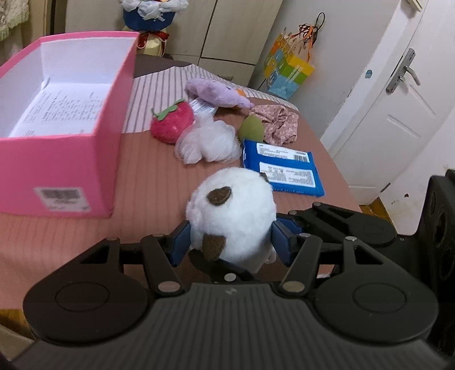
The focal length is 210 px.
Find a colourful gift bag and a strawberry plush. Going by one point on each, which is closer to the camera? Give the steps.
Colourful gift bag: pixel (287, 71), depth ≈ 74.8 cm
Strawberry plush: pixel (171, 122), depth ≈ 26.5 cm
Comparison: 26.5 < 74.8
Closer to the camera: strawberry plush
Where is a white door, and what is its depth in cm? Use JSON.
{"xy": [398, 108], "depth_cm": 69.7}
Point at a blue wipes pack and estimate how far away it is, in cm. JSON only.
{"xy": [281, 168], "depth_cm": 30.7}
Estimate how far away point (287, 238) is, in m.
0.109
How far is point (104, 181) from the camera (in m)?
0.162
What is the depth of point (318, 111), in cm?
76.1
